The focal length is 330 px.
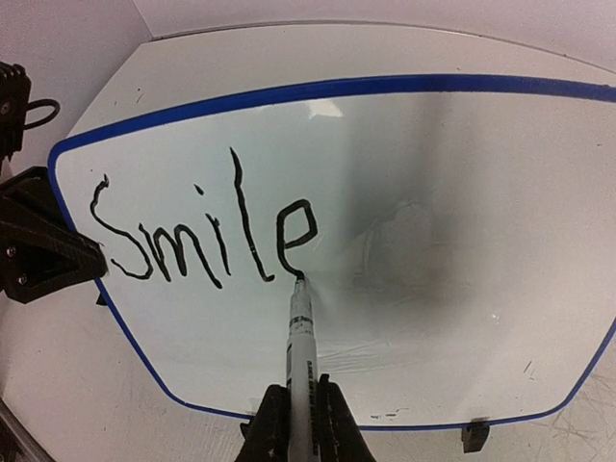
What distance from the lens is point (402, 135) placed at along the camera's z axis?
0.10 m

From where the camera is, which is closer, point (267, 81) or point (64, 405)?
point (64, 405)

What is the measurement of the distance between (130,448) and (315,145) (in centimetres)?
31.2

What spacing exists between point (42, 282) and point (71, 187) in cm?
6.9

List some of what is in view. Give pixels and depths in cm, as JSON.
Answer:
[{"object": "white marker", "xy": [300, 346], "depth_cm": 10.3}, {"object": "whiteboard", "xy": [462, 192], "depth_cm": 10.6}]

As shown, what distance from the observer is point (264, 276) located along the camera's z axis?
142 millimetres

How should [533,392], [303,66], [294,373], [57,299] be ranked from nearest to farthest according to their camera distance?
[294,373], [533,392], [57,299], [303,66]

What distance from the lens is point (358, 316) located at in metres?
0.14

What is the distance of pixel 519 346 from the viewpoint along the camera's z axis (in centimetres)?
13.7

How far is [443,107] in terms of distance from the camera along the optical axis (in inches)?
3.65

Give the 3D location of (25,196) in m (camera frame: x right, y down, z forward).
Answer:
(-0.168, -0.021, 0.153)

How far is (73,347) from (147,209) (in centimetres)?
28.4

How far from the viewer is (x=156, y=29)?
2.034 ft

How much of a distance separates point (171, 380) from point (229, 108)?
0.20m

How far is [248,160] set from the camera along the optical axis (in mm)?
115

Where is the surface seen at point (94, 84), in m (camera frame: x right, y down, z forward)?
(-0.425, -0.304, 0.544)

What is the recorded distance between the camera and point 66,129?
1.680 feet

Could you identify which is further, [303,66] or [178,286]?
[303,66]
